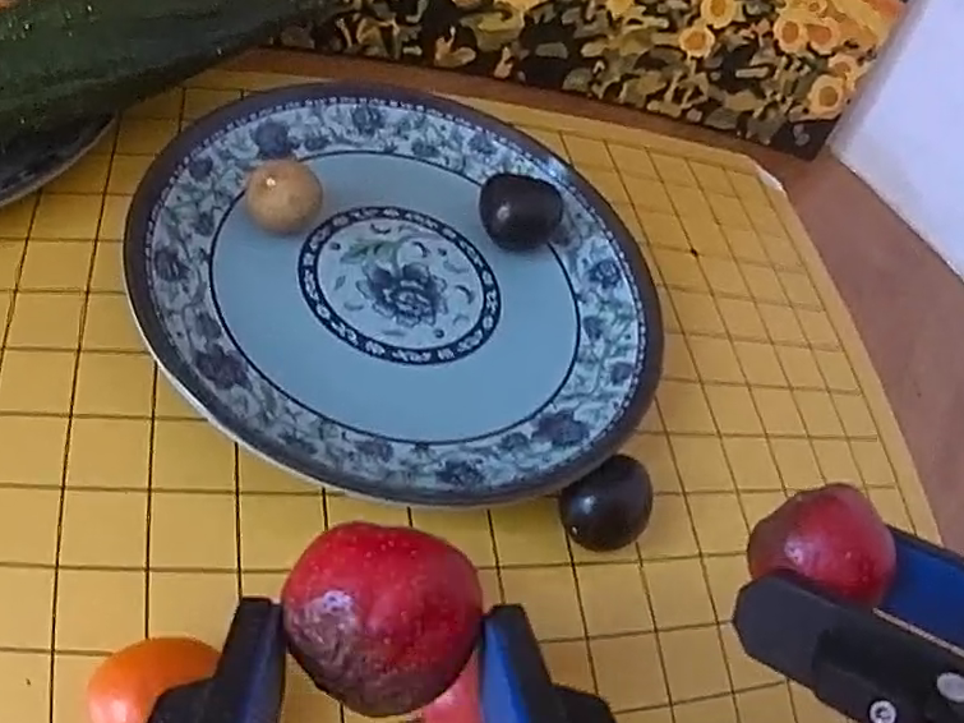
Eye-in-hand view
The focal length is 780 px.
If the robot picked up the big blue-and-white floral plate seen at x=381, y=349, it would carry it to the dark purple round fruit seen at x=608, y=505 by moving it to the right in the frame.
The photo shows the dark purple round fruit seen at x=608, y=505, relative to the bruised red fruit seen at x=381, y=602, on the right.
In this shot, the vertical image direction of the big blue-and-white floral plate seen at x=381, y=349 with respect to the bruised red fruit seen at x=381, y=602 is up.
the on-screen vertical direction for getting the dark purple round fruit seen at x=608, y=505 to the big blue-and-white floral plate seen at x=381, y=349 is up
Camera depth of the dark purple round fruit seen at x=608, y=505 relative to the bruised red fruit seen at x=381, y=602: farther.
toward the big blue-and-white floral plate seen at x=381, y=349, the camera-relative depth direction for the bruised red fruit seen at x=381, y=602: farther
